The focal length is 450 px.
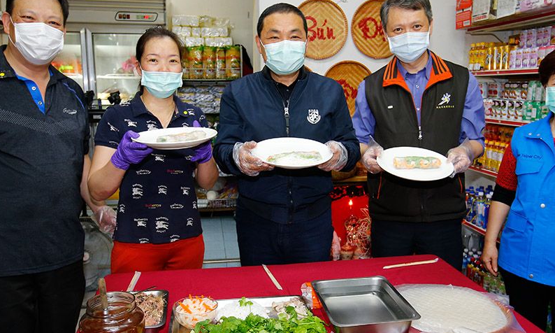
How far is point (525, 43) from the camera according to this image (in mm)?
3790

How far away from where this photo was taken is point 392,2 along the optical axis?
2.54 metres

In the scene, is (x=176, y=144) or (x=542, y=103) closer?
(x=176, y=144)

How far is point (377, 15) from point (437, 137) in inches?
103

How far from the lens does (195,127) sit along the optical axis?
220cm

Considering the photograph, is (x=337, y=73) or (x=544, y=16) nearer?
(x=544, y=16)

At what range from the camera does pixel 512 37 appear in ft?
13.7

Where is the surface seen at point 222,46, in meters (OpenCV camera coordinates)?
(-0.78, -1.71, 6.40)

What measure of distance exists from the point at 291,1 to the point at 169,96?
267cm

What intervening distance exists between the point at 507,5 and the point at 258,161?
2.89 metres

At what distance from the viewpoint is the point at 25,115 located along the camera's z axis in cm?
201

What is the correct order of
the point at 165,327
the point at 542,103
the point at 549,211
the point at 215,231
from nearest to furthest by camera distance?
the point at 165,327
the point at 549,211
the point at 542,103
the point at 215,231

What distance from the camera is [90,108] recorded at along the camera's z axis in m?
5.68

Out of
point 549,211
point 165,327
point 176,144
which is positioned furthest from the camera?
point 549,211

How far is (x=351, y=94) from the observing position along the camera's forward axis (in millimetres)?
4812

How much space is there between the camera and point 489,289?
412 cm

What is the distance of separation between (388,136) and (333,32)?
2.40 m

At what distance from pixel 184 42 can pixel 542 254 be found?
5.49m

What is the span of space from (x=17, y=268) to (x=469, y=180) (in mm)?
4363

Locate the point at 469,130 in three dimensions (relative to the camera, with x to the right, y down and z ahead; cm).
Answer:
(111, -21, 260)

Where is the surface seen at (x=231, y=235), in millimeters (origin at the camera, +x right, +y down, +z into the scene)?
(-616, 924, 6061)

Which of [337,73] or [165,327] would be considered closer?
[165,327]

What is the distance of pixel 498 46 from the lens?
4.10m
